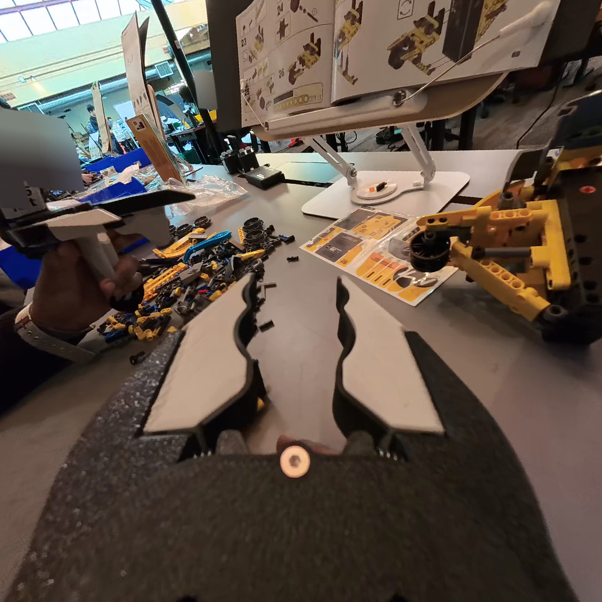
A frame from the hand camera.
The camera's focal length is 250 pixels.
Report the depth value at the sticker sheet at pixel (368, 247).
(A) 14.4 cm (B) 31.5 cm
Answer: (B) 31.5 cm
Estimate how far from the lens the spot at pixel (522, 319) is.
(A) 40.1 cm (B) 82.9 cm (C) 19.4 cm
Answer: (C) 19.4 cm
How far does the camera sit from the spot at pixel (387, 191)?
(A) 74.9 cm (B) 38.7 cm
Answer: (B) 38.7 cm
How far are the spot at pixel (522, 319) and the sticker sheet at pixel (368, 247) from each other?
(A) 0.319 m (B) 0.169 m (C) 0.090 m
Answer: (B) 0.169 m
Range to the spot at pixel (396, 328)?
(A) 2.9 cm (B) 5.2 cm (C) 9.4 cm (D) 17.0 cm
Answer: (C) 9.4 cm
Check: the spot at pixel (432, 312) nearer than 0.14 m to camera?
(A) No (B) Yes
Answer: (A) No
